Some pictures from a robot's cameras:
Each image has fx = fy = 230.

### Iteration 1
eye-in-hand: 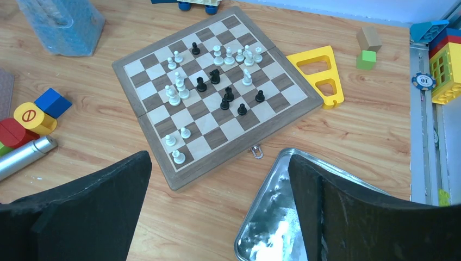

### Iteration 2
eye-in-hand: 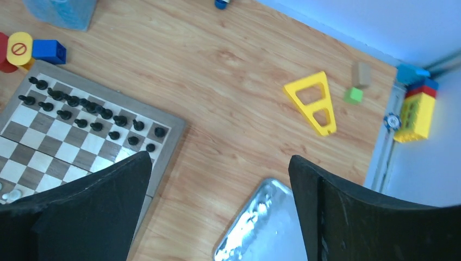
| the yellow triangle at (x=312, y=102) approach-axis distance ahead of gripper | 27 cm |
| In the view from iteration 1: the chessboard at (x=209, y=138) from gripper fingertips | 23 cm |
